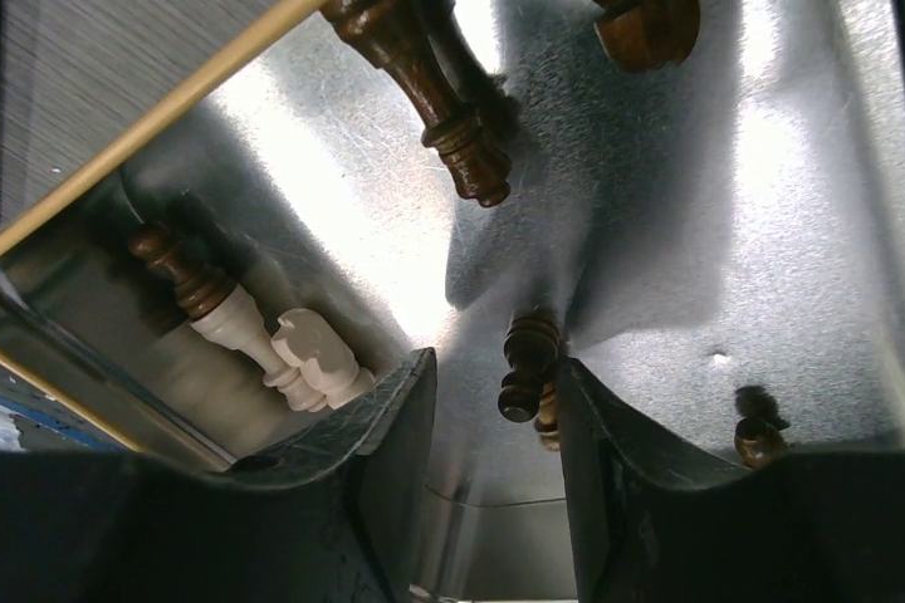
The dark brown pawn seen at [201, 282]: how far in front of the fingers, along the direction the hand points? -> Approx. 0.7 in.
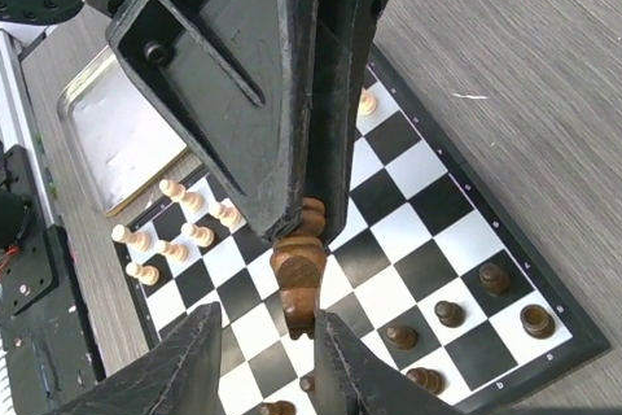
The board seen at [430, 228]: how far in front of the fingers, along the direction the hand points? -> Approx. 6.6 in.
